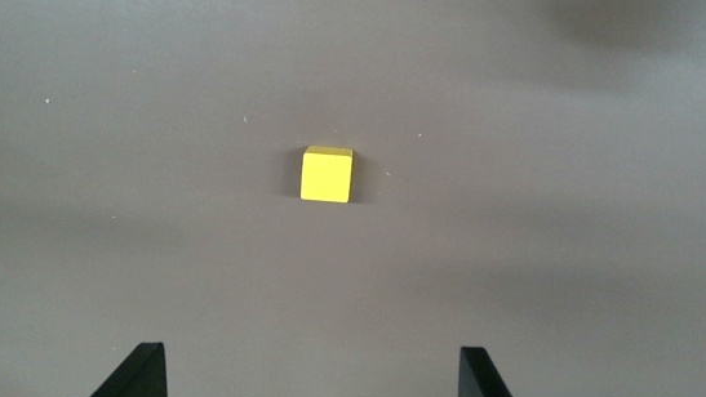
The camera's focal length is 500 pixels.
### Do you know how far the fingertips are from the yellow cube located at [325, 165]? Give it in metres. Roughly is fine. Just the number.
0.35

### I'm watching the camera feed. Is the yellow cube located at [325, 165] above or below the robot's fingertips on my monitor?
above

